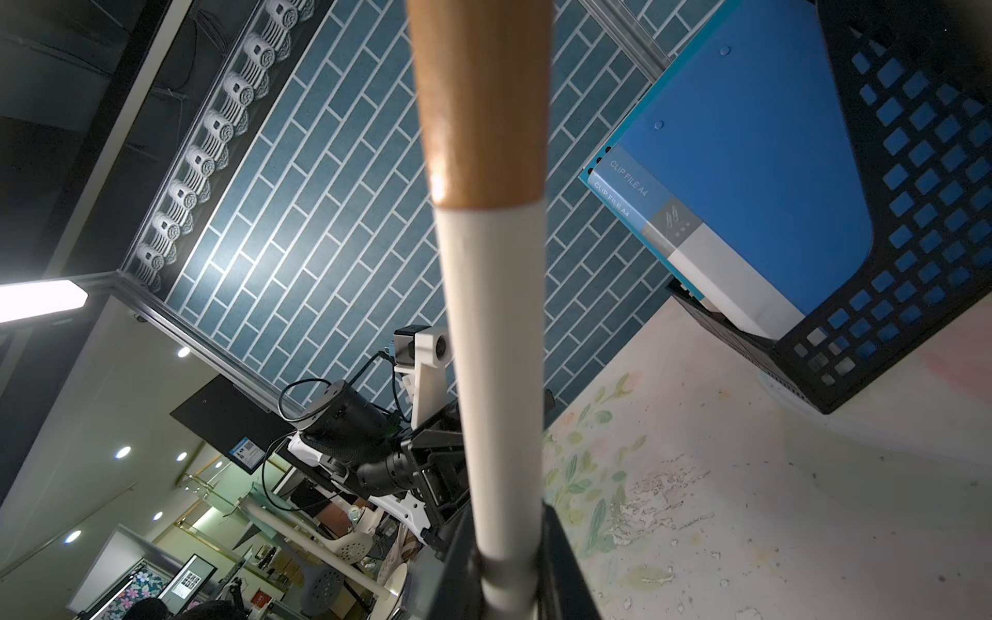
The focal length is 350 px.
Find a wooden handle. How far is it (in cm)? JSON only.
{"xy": [480, 42], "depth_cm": 3.5}
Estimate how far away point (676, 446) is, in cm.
45.3
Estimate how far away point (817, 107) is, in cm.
33.0
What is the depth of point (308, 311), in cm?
77.7
